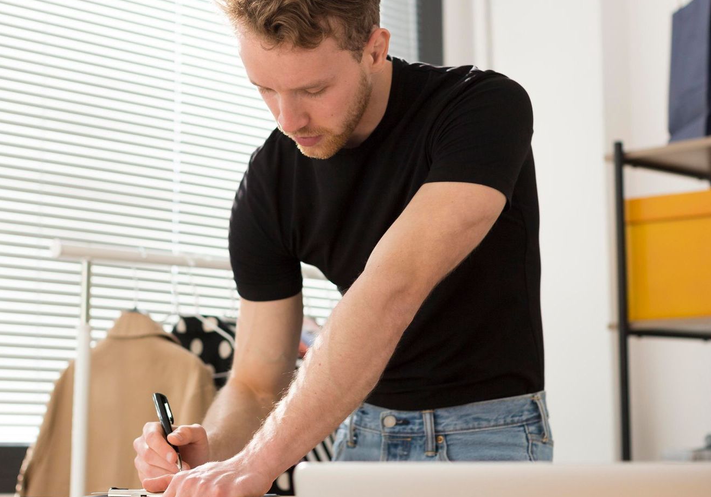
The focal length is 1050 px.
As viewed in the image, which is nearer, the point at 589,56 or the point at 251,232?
the point at 251,232

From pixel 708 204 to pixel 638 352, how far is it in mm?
602

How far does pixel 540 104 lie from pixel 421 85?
1.53 meters

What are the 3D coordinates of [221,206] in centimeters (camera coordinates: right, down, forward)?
(-33, -10, 257)

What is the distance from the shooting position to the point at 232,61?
2667mm

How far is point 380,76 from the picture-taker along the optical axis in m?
1.48

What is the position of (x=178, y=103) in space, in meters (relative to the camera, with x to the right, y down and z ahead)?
(-0.43, -0.35, 2.53)

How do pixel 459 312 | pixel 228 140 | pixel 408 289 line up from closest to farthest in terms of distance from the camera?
pixel 408 289
pixel 459 312
pixel 228 140

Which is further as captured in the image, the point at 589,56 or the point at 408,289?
the point at 589,56

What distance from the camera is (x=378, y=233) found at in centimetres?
146

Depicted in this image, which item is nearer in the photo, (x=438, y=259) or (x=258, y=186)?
(x=438, y=259)

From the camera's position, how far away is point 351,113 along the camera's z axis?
4.59 ft

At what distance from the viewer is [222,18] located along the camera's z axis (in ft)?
4.74

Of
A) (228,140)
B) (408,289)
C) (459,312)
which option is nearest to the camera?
(408,289)

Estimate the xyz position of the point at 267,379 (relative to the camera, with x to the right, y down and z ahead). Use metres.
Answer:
(-0.13, 0.19, 1.56)

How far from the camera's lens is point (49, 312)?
87.4 inches

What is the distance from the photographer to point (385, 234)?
123cm

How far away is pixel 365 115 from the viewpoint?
57.7 inches

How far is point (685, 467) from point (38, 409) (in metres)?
1.77

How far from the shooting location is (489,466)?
70 cm

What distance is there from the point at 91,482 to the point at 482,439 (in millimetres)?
841

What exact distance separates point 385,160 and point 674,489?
0.85m

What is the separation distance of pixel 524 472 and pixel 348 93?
0.79m
